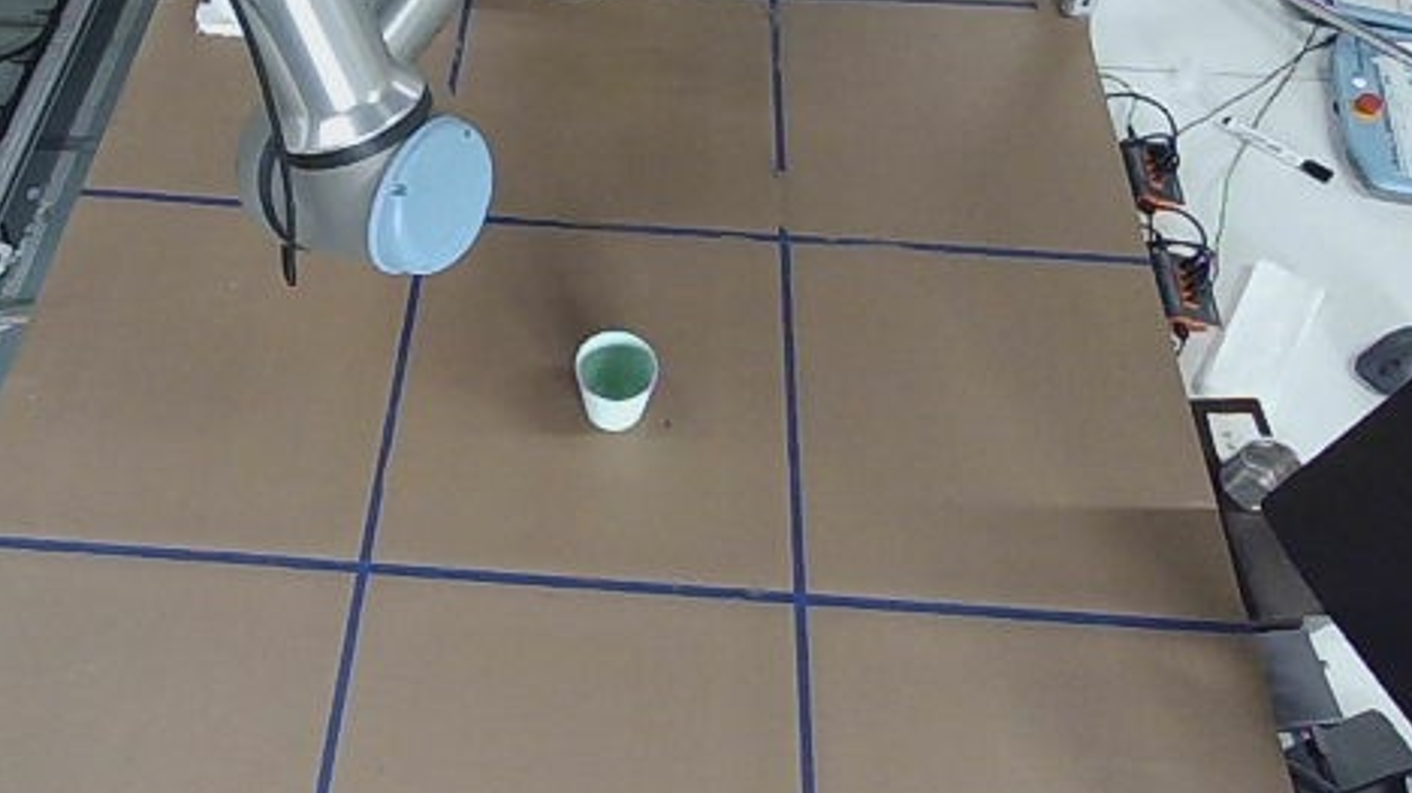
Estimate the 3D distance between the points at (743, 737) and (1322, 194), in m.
1.04
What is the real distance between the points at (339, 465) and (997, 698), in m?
0.63
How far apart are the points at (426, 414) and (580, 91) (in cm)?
46.2
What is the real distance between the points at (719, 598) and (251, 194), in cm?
54.2
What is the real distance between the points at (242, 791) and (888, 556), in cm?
59.7
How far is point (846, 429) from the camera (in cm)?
110.5
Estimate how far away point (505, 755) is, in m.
0.93
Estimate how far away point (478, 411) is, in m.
1.12
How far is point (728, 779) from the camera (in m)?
0.92
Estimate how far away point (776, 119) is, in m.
1.34
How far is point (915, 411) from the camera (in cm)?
111.5
